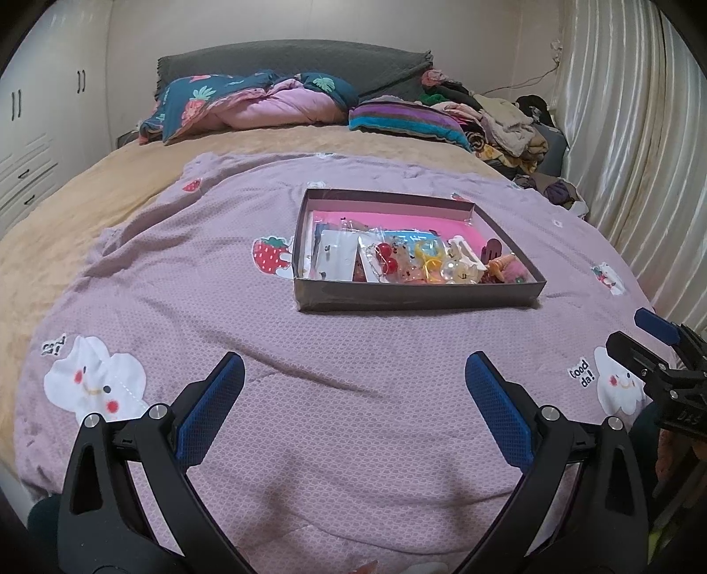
Checking: how far is the spot at 240,323 from my camera right now?
Approximately 23.6 cm.

how far apart the spot at 431,86 and the spot at 510,133
Approximately 68.8 cm.

How far back from the lens is the spot at 261,424?
Approximately 16.9 cm.

I need to know which of the spot at 431,86 and the spot at 444,267 is farther from the camera.
The spot at 431,86.

What's the distance to the spot at 510,133 from the camera position?
Approximately 141.3 cm.

